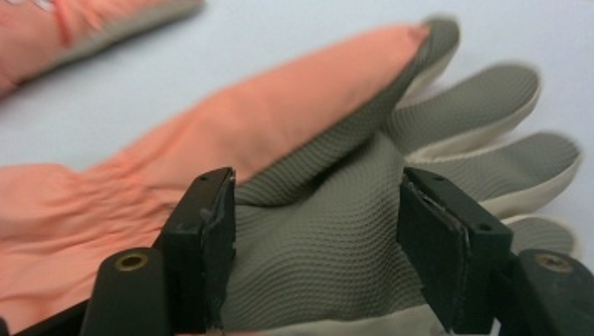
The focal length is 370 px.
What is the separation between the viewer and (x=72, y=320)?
62 mm

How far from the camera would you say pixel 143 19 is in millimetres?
204

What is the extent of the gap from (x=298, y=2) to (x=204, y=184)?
7.23 inches

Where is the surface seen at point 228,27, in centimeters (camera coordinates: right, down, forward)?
(-4.2, -8.6, 22.4)

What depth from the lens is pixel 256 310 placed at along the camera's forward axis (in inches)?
3.63

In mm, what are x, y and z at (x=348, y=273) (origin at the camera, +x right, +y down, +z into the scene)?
(13, 27, 91)

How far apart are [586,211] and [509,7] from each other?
5.32 inches

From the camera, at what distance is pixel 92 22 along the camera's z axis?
19.0 centimetres

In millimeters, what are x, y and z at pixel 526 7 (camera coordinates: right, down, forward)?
(139, -97, 225)

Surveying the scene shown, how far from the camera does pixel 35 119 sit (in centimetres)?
19.5

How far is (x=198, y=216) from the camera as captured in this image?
0.240ft

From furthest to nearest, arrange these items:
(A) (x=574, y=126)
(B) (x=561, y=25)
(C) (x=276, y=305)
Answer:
(B) (x=561, y=25)
(A) (x=574, y=126)
(C) (x=276, y=305)

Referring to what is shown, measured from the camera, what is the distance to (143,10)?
0.202m

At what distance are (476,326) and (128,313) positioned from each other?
6.4 cm

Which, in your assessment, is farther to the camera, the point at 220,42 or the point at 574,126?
the point at 220,42

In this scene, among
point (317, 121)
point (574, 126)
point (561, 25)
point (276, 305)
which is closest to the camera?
point (276, 305)

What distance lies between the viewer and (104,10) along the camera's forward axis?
0.192 m

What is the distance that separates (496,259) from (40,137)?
21.3 cm

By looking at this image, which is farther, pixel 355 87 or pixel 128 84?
pixel 128 84

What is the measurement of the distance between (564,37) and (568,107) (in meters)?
0.054

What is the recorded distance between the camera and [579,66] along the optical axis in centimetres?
19.8

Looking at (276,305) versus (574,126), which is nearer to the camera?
(276,305)

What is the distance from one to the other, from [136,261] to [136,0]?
181 mm
